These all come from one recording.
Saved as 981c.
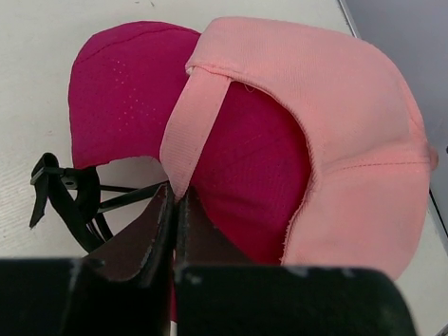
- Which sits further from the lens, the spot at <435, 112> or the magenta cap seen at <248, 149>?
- The spot at <435, 112>
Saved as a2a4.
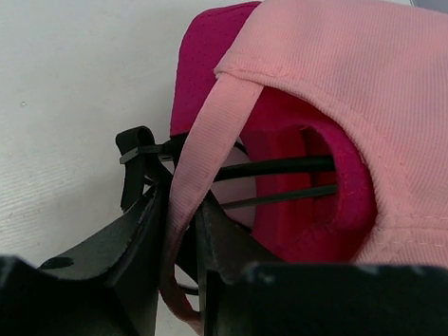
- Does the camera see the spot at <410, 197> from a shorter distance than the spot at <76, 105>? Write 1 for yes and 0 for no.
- 1
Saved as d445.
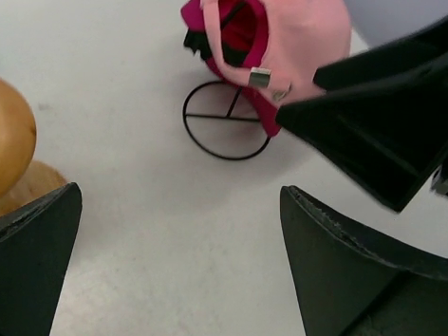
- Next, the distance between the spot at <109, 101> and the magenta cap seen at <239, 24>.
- ~9.3 in
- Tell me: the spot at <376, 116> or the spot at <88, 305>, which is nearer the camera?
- The spot at <376, 116>
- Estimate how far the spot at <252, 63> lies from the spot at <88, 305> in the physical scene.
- ~12.7 in
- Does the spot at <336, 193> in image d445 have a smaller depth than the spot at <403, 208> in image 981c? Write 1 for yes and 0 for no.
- 0
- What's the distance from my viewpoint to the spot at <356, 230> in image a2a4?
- ~5.2 in
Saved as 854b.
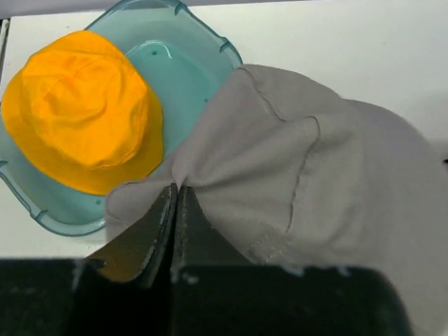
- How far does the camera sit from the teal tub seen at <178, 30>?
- ~23.1 in
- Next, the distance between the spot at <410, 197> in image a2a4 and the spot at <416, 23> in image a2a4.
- ~2.6 in
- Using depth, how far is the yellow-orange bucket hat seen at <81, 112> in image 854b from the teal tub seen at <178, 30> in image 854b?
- ~8.9 in
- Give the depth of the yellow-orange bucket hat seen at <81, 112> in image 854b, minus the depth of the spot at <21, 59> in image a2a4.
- 6.7 in
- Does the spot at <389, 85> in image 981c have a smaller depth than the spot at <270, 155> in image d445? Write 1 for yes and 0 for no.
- 1
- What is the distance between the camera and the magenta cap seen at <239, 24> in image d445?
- ~15.8 in
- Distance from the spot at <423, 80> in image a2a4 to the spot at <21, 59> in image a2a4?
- ~11.3 in
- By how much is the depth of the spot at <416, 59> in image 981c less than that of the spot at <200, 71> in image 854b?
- 3.3 in
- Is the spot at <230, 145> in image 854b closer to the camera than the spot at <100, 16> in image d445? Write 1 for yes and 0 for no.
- 1
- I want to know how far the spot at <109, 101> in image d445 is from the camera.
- ~21.0 in
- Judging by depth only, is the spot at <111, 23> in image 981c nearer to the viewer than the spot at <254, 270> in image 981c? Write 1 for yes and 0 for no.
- 0
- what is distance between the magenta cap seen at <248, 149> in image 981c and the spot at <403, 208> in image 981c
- ~3.9 in
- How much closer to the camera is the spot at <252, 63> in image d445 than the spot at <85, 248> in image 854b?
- 6.4 in
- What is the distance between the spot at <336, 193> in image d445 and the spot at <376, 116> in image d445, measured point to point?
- ~16.4 in
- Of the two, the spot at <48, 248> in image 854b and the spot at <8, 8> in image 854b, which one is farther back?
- The spot at <8, 8> in image 854b
